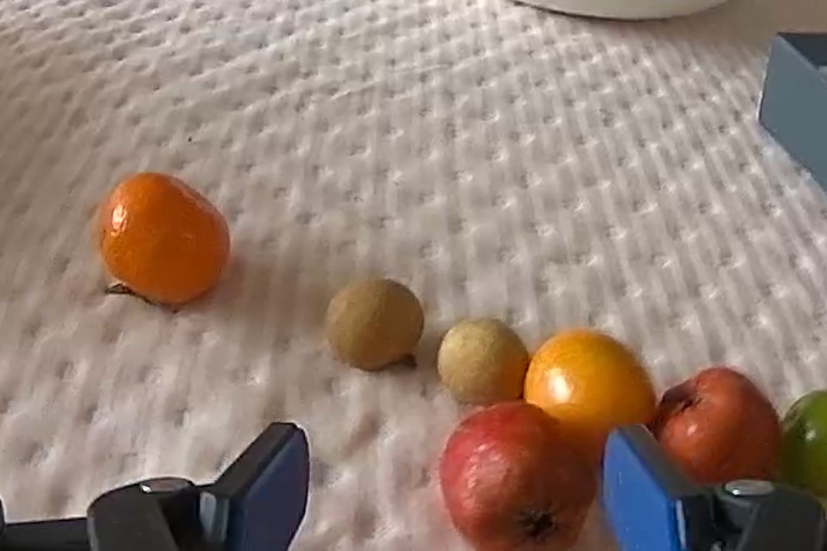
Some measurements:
I'm curious how wide the red apple at pixel x=517, y=481 is. Answer in centimeters. Answer in JSON.

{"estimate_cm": 3.1}

